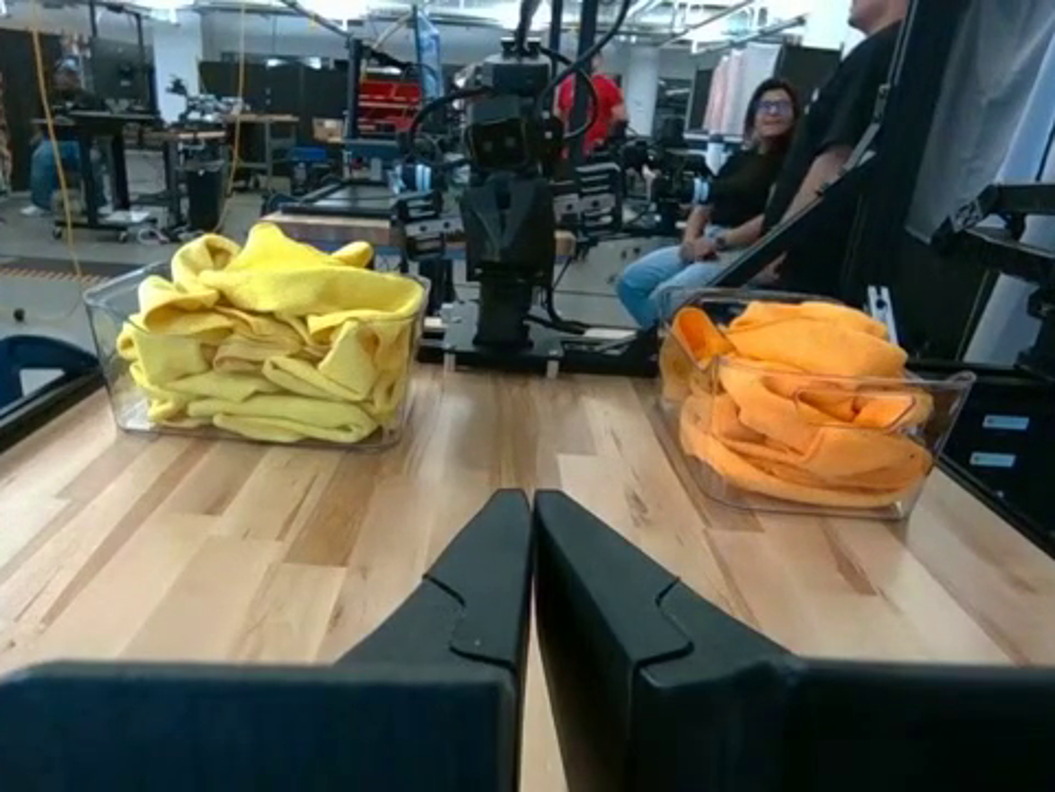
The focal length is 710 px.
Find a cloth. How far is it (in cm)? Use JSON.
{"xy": [805, 416], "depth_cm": 48.1}
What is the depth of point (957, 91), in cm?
68.8
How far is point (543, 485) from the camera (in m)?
0.519
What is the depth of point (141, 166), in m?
4.672
